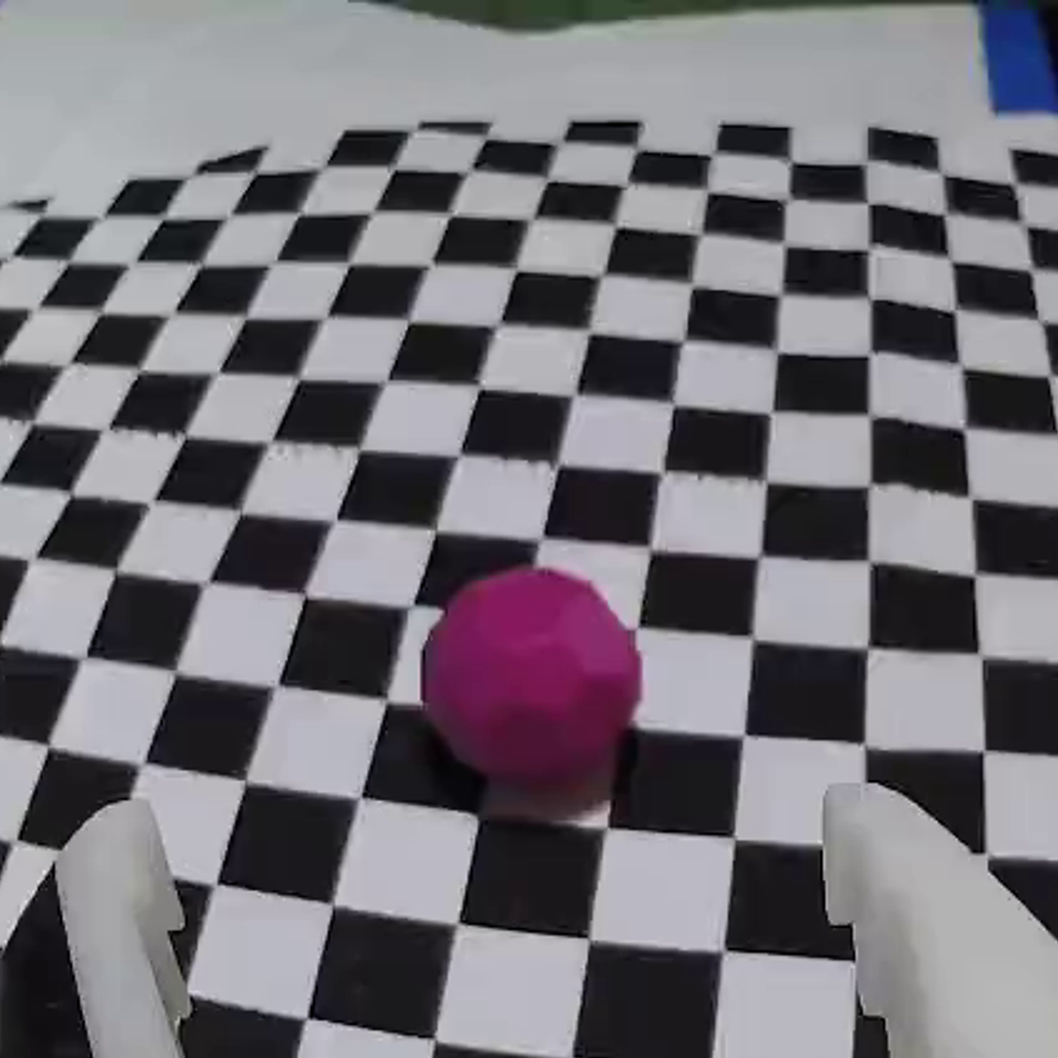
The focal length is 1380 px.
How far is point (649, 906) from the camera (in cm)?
20.3
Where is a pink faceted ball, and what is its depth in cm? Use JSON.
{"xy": [534, 664], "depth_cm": 19.5}
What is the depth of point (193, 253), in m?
0.306
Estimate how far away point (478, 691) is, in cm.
19.5
